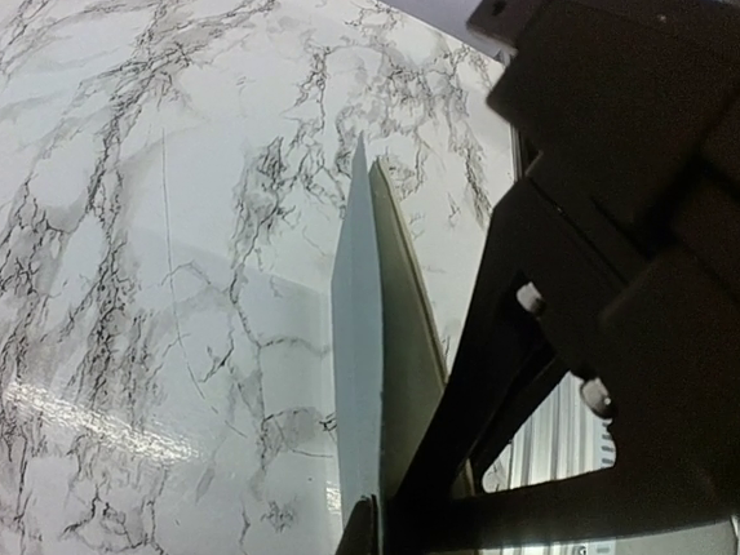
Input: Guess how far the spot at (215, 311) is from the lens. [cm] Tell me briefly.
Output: 23.5 cm, roughly.
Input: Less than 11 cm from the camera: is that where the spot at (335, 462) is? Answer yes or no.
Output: no
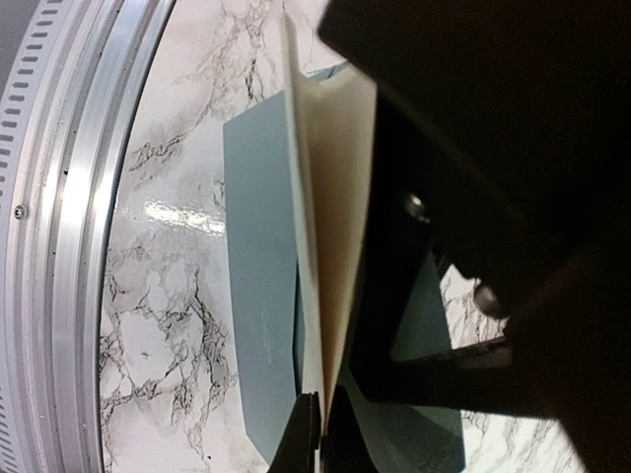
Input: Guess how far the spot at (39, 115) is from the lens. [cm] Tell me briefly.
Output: 18.8 cm, roughly.
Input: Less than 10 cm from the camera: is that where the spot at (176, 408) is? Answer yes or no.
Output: no
